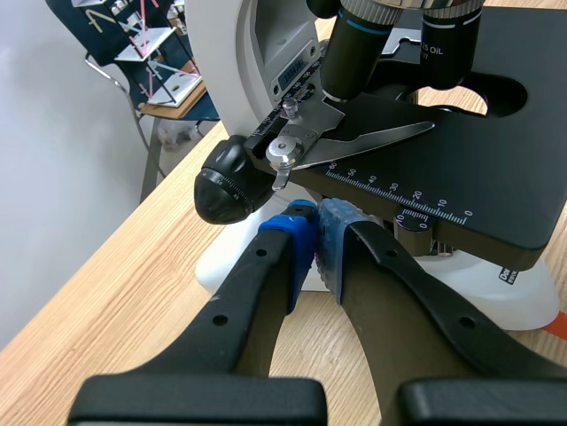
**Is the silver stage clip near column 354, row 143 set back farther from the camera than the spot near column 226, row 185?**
No

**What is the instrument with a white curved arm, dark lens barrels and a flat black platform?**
A microscope

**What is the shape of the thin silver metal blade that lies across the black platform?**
Long, curved and tapered

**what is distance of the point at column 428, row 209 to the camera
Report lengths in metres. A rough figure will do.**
The estimated depth of the point at column 428, row 209 from the camera is 0.13 m.

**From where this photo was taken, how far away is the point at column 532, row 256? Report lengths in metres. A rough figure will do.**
The point at column 532, row 256 appears at a camera distance of 0.12 m.

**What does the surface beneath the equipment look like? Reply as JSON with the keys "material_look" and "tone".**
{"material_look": "wood grain", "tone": "light"}

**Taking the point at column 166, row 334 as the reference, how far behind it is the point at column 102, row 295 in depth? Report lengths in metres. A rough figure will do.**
From the camera, the point at column 102, row 295 is more distant than the point at column 166, row 334 by 0.05 m.

